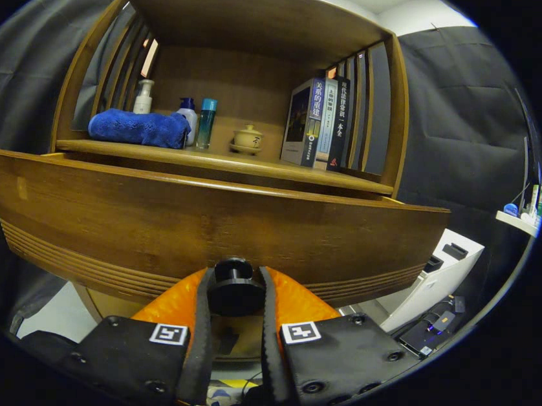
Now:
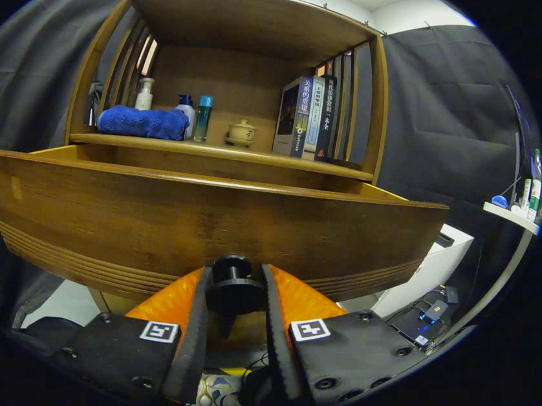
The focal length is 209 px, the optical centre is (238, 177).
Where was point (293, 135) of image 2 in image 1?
[304, 142]
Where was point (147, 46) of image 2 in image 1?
[147, 46]
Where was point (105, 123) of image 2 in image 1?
[96, 129]
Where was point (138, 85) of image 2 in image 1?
[136, 87]
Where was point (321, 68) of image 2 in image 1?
[332, 71]
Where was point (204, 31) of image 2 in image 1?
[207, 30]
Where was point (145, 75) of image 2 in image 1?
[145, 76]
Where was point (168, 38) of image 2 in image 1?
[169, 37]
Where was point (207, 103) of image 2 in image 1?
[211, 107]
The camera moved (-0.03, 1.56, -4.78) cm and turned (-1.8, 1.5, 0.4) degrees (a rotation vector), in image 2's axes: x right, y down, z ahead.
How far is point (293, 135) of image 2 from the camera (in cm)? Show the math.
In image 1: (304, 142)
Lens distortion: too large to triangulate
Depth by eye ≈ 51.8 cm
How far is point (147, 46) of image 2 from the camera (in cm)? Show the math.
In image 1: (147, 46)
Lens distortion: too large to triangulate
Depth by eye ≈ 46.9 cm
